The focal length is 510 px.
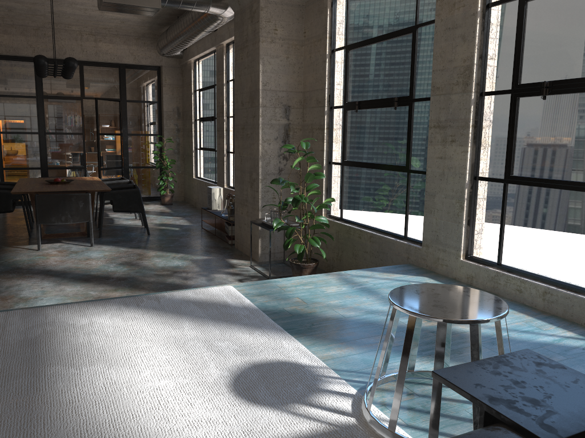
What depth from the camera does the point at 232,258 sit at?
6.49 meters

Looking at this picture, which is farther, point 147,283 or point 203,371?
point 147,283

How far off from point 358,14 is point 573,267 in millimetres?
3307

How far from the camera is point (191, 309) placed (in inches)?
126

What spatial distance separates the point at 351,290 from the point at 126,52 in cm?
949

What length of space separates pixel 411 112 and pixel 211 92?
6.26 m

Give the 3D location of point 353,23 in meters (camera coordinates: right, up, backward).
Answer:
(0.64, 2.04, -5.26)

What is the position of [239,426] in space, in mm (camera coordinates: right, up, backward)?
(-201, -790, -1927)

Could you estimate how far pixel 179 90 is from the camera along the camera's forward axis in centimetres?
1178

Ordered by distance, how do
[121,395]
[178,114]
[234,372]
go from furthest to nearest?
[178,114] > [234,372] > [121,395]

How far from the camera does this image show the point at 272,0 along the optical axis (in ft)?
19.4

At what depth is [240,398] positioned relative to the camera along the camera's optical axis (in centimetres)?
213

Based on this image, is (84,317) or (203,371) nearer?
(203,371)

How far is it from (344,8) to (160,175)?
775cm

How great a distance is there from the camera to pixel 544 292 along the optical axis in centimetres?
329

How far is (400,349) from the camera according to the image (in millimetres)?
2669

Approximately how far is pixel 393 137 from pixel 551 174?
5.65 feet

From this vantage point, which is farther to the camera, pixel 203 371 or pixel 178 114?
pixel 178 114

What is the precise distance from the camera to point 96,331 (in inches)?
112

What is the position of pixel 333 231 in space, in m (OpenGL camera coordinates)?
(0.46, -0.15, -5.75)

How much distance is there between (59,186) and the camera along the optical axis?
7721 millimetres

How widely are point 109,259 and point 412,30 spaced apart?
4.42 m

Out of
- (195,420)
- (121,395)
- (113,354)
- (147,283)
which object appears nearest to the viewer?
(195,420)
